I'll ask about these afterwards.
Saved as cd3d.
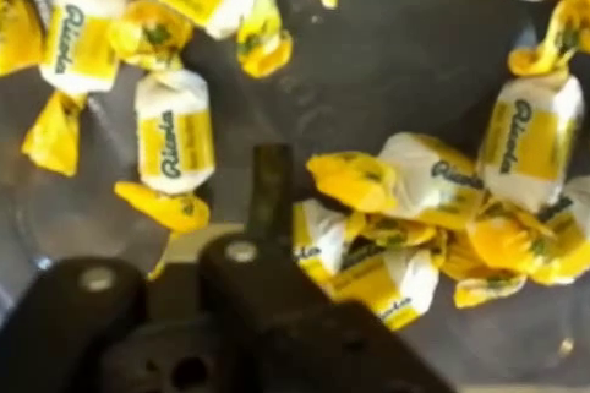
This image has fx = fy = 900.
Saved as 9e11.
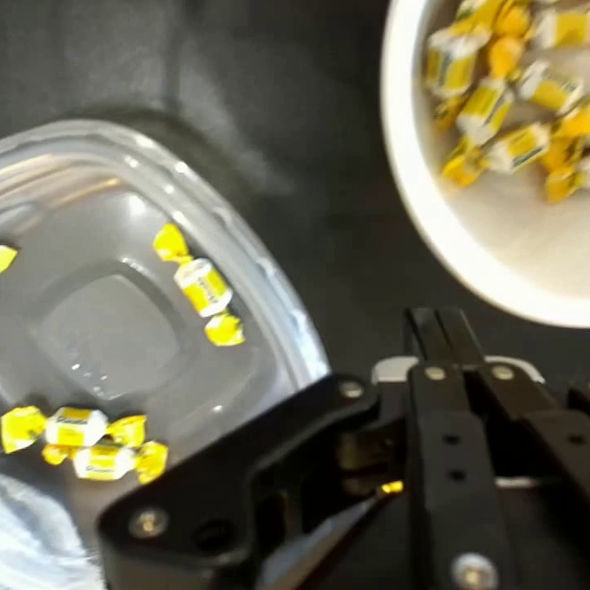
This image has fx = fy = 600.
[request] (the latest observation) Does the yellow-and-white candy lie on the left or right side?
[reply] right
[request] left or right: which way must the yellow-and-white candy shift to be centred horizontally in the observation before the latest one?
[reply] right
